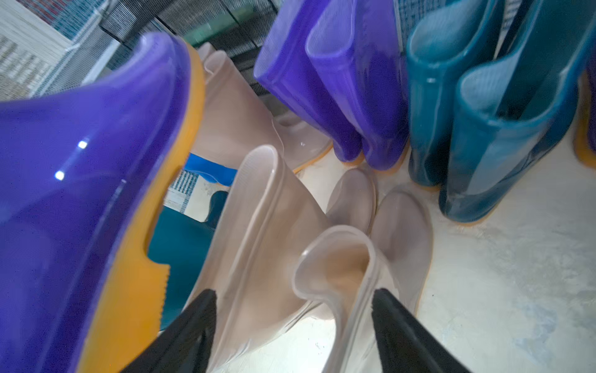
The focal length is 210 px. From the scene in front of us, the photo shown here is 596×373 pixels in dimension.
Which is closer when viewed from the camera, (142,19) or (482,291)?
(482,291)

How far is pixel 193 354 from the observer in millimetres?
78

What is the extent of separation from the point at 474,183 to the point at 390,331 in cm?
15.3

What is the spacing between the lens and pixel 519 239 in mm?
277

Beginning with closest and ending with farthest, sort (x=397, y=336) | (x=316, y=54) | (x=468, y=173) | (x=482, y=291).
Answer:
(x=397, y=336)
(x=468, y=173)
(x=316, y=54)
(x=482, y=291)

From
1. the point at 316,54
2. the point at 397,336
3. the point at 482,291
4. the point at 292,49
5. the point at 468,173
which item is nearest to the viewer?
the point at 397,336

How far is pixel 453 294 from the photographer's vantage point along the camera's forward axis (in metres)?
0.290

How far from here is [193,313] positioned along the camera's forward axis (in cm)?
7.8

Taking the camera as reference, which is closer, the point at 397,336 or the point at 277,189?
the point at 397,336

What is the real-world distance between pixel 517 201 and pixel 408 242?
0.150 meters

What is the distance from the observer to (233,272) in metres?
0.154

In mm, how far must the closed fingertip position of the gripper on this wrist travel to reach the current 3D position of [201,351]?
41

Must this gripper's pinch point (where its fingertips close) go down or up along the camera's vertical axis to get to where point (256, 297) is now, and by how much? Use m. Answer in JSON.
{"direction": "down", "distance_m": 0.035}

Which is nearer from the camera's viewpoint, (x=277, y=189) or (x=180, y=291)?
(x=277, y=189)

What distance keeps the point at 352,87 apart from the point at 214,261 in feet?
0.641

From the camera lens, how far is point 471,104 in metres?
0.113

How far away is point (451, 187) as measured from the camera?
0.682 ft

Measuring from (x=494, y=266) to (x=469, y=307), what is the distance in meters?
0.062

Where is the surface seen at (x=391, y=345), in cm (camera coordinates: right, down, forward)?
(3.7, 5.8, 8.0)

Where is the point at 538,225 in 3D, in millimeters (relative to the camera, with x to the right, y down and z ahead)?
(318, 50, 273)

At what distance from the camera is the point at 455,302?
286 mm

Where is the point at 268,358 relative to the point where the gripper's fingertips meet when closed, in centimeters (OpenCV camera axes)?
(-4.9, 24.6, 28.8)

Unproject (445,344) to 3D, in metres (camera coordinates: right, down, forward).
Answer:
(0.199, 0.196, 0.275)

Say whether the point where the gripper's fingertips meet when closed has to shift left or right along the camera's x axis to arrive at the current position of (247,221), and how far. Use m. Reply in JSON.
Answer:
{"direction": "left", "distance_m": 0.039}

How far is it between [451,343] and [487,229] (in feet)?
0.500

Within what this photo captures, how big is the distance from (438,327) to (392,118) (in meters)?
0.275

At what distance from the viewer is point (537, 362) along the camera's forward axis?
0.235m
